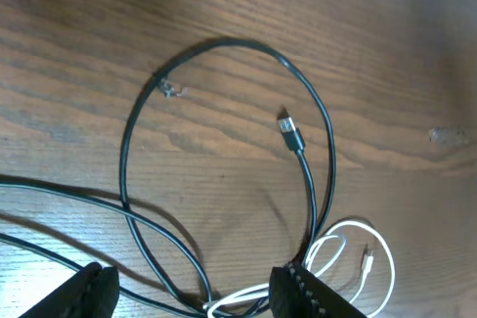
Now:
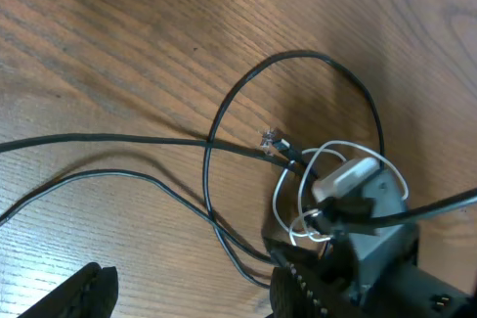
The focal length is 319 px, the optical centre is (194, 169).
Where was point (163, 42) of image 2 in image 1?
out of view
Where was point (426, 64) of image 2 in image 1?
out of view
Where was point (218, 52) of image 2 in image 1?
[34, 6]
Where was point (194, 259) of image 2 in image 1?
hidden
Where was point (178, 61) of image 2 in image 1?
out of view
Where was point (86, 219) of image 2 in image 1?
out of view
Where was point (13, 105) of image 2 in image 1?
out of view
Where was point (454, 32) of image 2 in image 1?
out of view
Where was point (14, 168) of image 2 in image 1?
out of view
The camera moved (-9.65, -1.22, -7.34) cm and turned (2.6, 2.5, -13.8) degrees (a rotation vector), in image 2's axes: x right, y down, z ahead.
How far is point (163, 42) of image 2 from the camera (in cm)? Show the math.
In image 1: out of view, so can't triangulate
Estimated depth: about 23.9 cm
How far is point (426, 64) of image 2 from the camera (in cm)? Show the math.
In image 1: out of view, so can't triangulate
Estimated depth: about 36.6 cm
